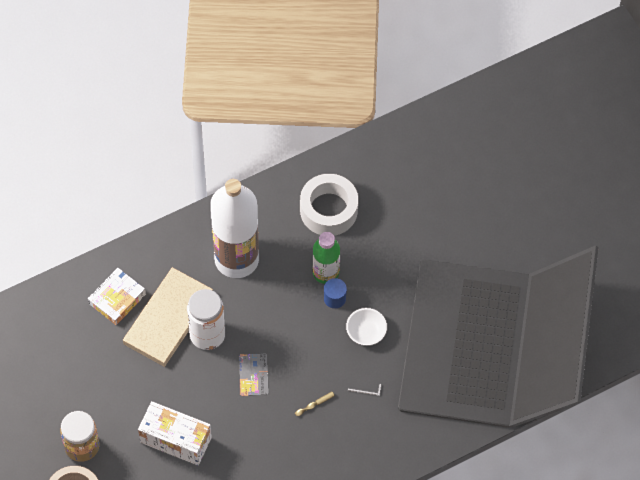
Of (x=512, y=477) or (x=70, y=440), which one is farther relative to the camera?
(x=512, y=477)

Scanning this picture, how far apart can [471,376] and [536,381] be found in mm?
136

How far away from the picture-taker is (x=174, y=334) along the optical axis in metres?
4.643

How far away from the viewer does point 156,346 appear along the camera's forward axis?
4.632 meters

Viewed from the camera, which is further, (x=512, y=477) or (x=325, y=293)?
(x=512, y=477)

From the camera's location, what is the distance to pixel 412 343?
15.256 feet

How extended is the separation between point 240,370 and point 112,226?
1246 millimetres

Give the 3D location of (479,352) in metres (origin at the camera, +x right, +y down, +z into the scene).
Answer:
(0.310, 0.218, 4.642)

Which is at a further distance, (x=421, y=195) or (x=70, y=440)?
(x=421, y=195)

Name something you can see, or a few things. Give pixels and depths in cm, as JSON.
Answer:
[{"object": "bottle", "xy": [235, 230], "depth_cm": 453.2}, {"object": "bowl", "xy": [366, 326], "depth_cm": 467.4}]

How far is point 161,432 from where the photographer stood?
4.504 metres

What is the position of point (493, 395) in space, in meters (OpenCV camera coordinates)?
(0.334, 0.299, 4.602)

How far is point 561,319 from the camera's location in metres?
4.564

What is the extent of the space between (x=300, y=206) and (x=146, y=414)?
0.546m

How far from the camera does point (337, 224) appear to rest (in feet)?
15.498

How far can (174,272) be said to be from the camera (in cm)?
470.2

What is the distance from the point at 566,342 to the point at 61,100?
1887 millimetres

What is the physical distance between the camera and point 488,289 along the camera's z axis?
4702 mm
